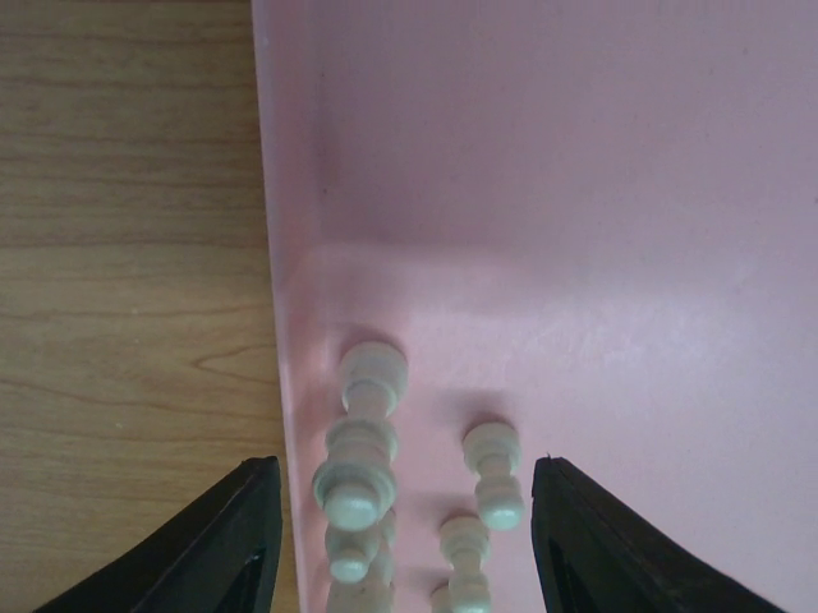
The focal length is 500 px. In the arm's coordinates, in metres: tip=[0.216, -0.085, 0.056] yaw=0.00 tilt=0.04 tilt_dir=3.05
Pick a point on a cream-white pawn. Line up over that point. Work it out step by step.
Cream-white pawn: at (492, 452)
Going straight down, the gripper lands at: (414, 374)
Offset right in the image ≈ 0.022 m
Offset up in the image ≈ -0.020 m
Image right, in the arm's axes = (cos(yaw), sin(yaw)) = (cos(0.00), sin(0.00)) = (1.000, 0.000)
Image up, in the arm's axes = (-sin(yaw), cos(yaw)) = (0.000, 1.000)
Move = offset right * image right + offset up * image up = 0.022 * (1.000, 0.000) + (-0.020) * (0.000, 1.000) = (0.022, -0.020) m
Goal = tip + move = (0.216, -0.085) + (0.022, -0.020) = (0.238, -0.105) m
Length of the move = sqrt(0.022^2 + (-0.020)^2) = 0.030 m
Lined up already (within 0.02 m)? 0.030 >= 0.02, so no
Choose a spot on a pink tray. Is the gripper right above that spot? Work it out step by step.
Pink tray: at (557, 197)
Going straight down, the gripper lands at: (414, 374)
Offset right in the image ≈ 0.032 m
Offset up in the image ≈ 0.047 m
Image right, in the arm's axes = (cos(yaw), sin(yaw)) = (cos(0.00), sin(0.00)) = (1.000, 0.000)
Image up, in the arm's axes = (-sin(yaw), cos(yaw)) = (0.000, 1.000)
Move = offset right * image right + offset up * image up = 0.032 * (1.000, 0.000) + 0.047 * (0.000, 1.000) = (0.032, 0.047) m
Goal = tip + move = (0.216, -0.085) + (0.032, 0.047) = (0.248, -0.038) m
Length of the move = sqrt(0.032^2 + 0.047^2) = 0.057 m
Lined up (within 0.02 m)? 0.057 >= 0.02, so no
